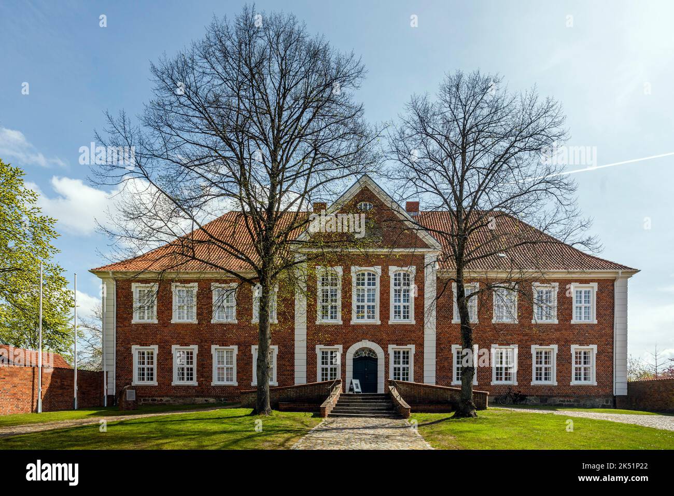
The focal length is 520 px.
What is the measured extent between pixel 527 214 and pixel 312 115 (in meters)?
8.99

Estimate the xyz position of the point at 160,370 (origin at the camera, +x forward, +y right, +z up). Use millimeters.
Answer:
(29094, -9895, -6844)

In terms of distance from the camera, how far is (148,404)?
94.0ft

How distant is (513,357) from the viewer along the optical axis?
29.1 m

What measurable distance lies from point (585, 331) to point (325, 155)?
63.4 ft

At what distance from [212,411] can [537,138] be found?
17.1 m

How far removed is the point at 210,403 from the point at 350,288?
992 cm

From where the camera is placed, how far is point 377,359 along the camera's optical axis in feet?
92.7

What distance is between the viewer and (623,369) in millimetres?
29078

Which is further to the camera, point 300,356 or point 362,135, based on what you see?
point 300,356

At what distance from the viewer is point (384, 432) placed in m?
16.5

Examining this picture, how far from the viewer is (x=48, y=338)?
38156 mm

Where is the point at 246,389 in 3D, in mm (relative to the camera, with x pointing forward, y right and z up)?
(28766, -5014, -7858)

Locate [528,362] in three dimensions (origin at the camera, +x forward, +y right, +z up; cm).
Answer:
(2911, 1074, -644)

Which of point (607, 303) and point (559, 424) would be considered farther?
point (607, 303)

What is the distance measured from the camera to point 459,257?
20516 millimetres

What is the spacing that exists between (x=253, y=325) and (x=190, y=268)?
4.74m

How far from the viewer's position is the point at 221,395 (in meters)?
28.9

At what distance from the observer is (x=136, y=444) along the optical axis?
13.9 m

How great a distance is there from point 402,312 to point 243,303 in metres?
8.98
